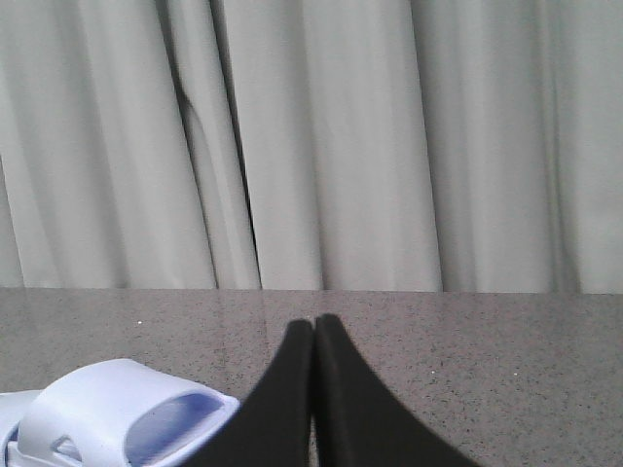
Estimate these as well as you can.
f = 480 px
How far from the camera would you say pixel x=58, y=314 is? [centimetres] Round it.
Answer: 71 centimetres from the camera.
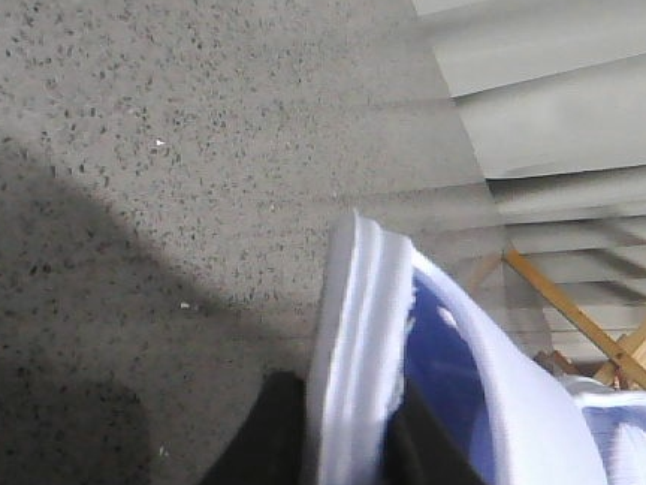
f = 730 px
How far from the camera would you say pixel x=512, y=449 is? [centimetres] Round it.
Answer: 13 centimetres from the camera.
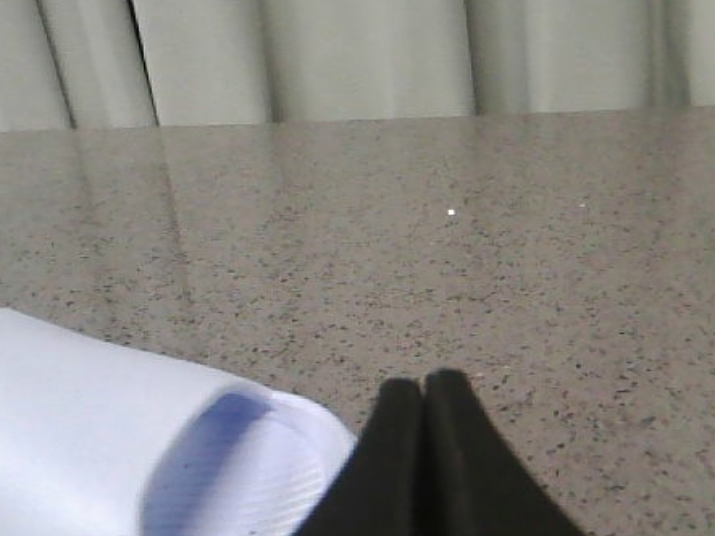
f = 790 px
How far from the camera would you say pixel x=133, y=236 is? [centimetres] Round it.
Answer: 46 centimetres from the camera.
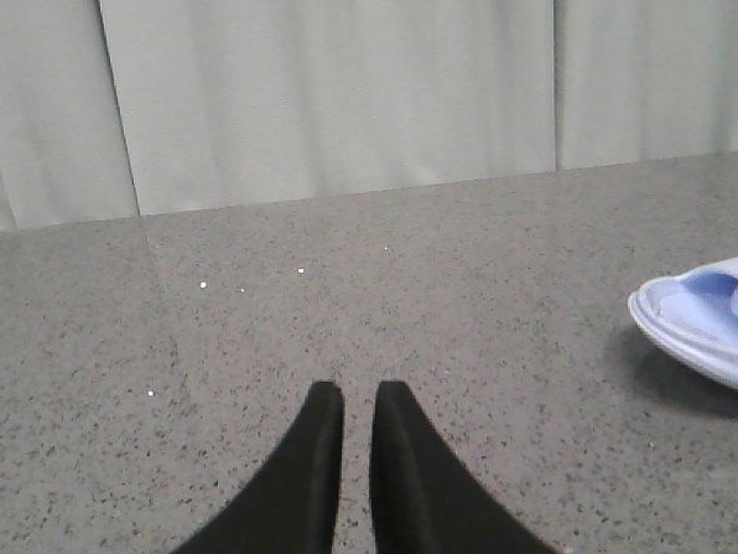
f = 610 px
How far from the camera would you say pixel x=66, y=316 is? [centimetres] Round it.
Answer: 42 centimetres from the camera.
